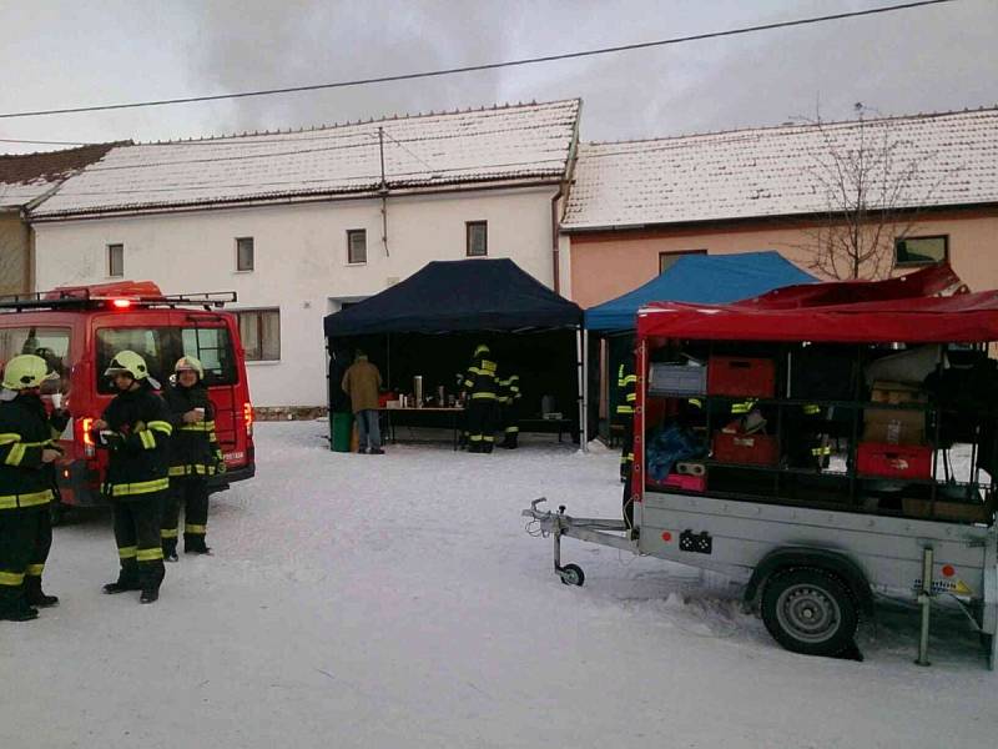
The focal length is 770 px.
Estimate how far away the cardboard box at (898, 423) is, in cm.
481.6
